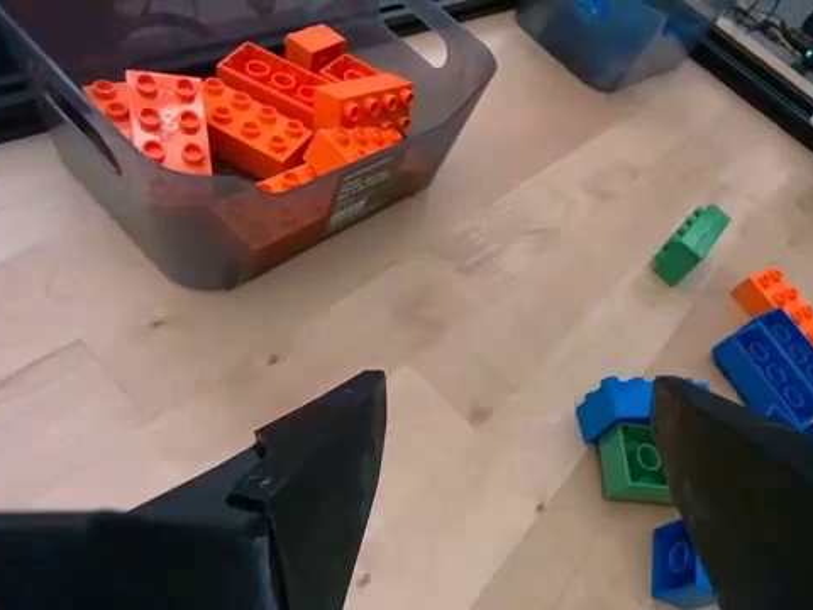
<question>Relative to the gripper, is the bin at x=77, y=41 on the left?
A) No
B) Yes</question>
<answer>B) Yes</answer>
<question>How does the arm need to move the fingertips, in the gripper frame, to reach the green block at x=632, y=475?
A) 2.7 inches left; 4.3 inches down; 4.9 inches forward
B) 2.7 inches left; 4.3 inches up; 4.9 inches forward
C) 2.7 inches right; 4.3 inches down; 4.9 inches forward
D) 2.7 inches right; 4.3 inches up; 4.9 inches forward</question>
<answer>C) 2.7 inches right; 4.3 inches down; 4.9 inches forward</answer>
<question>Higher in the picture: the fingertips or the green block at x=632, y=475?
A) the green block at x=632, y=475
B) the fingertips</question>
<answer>B) the fingertips</answer>
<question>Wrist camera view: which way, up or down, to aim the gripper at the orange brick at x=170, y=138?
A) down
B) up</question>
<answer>B) up</answer>
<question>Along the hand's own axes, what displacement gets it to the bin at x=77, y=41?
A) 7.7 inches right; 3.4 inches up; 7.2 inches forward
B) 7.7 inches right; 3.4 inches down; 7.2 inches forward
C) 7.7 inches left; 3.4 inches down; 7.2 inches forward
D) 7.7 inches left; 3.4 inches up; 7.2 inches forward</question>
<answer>D) 7.7 inches left; 3.4 inches up; 7.2 inches forward</answer>
